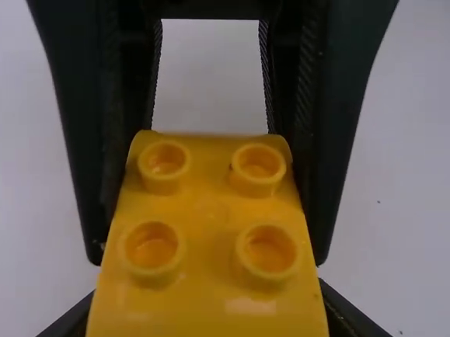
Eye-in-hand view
* **tool tip to the yellow taxi block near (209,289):** 52 millimeters
